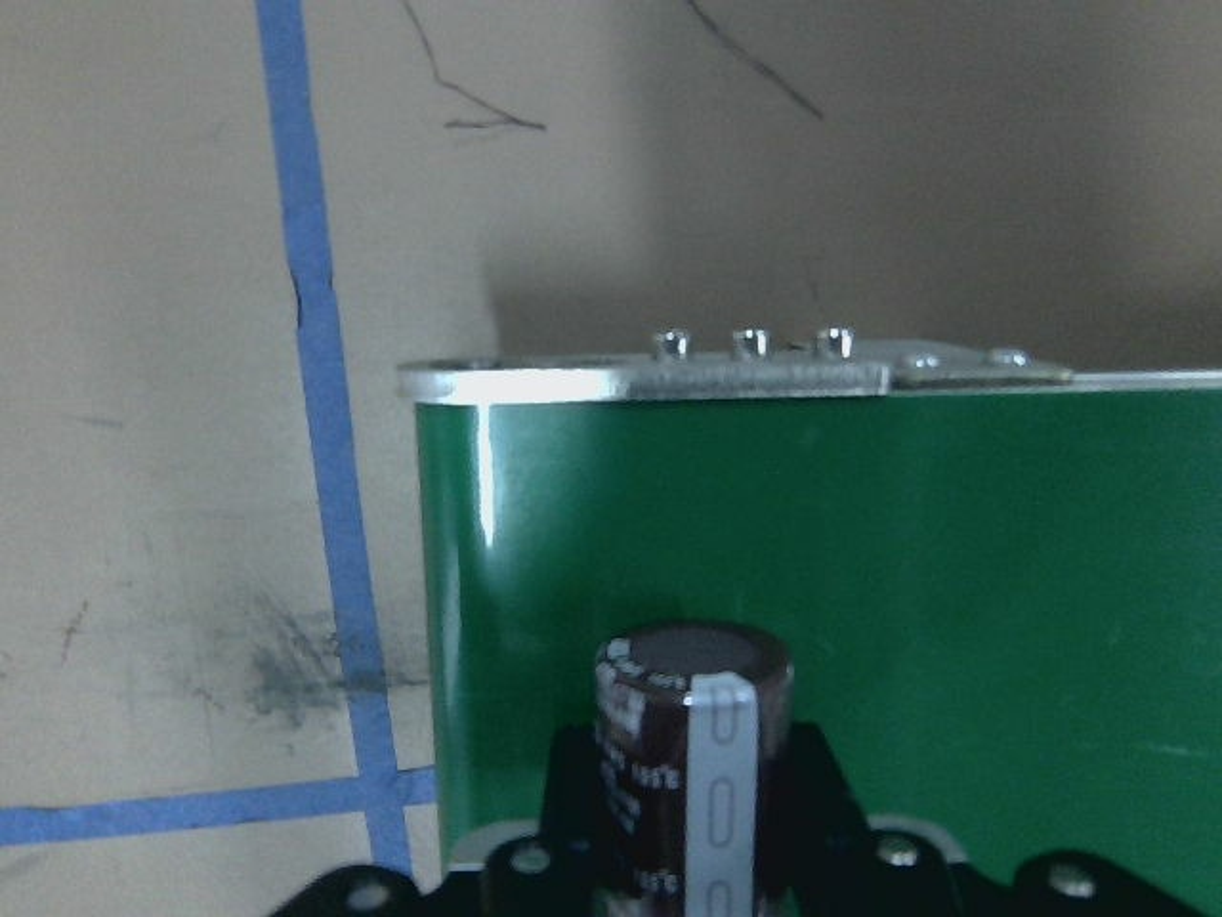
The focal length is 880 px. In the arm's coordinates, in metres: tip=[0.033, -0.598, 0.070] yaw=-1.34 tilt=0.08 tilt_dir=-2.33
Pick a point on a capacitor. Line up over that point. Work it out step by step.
Capacitor: at (694, 696)
Spot straight below the gripper: (684, 778)
Error right in the image ≈ -0.003 m
Error up in the image ≈ 0.028 m
Image right, in the arm's axes = (cos(yaw), sin(yaw)) = (cos(-1.34), sin(-1.34)) = (0.229, -0.973)
Image up, in the arm's axes = (-sin(yaw), cos(yaw)) = (0.973, 0.229)
Move = error right × image right + error up × image up = -0.003 × (0.229, -0.973) + 0.028 × (0.973, 0.229) = (0.027, 0.009) m
New position = tip + move = (0.033, -0.598) + (0.027, 0.009) = (0.060, -0.589) m
Distance to move = √(0.027² + 0.009²) = 0.028 m
Already lined up (within 0.02 m)? 0.028 ≥ 0.02, so no
